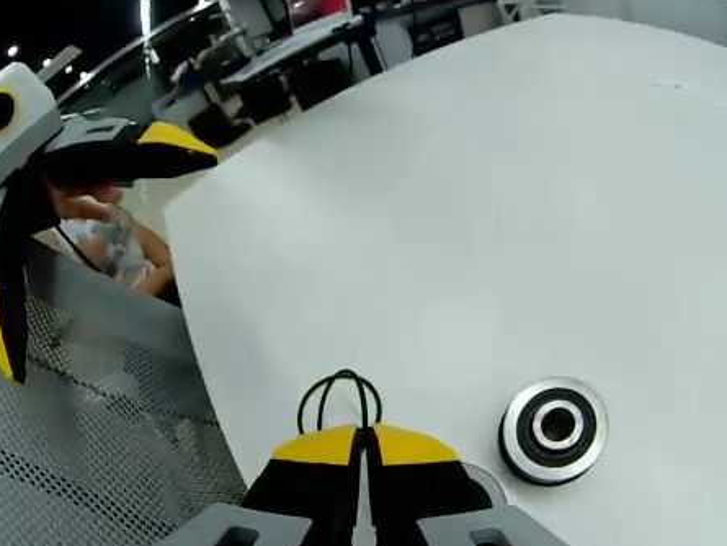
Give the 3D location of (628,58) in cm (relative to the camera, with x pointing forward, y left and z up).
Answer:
(35.2, -42.9, 34.0)

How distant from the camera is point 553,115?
28.4cm

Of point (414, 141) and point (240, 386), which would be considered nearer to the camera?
point (240, 386)

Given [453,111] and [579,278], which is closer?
[579,278]

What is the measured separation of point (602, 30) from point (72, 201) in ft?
3.189

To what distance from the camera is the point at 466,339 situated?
16.3 centimetres

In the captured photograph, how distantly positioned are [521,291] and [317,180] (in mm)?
229

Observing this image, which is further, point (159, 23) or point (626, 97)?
point (159, 23)

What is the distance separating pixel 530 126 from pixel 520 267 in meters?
0.182

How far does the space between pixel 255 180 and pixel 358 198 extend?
0.168 m

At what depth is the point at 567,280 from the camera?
0.163 m

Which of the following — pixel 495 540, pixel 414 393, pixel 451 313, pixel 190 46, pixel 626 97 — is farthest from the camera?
pixel 190 46

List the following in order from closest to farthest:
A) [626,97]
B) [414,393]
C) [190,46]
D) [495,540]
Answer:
1. [495,540]
2. [414,393]
3. [626,97]
4. [190,46]

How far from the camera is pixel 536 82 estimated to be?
0.353m

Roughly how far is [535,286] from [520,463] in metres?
0.098

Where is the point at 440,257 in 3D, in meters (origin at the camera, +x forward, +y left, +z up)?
(0.206, -0.046, 0.009)

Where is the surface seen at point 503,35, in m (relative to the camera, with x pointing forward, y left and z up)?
(0.587, -0.312, 0.522)

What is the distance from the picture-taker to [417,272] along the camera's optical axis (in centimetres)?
20.4

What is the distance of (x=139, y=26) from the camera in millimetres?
2935

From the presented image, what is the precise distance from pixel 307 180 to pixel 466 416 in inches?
10.73

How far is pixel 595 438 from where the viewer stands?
0.094 m

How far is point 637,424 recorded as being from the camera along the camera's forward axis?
101 millimetres

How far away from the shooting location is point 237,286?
0.253 meters
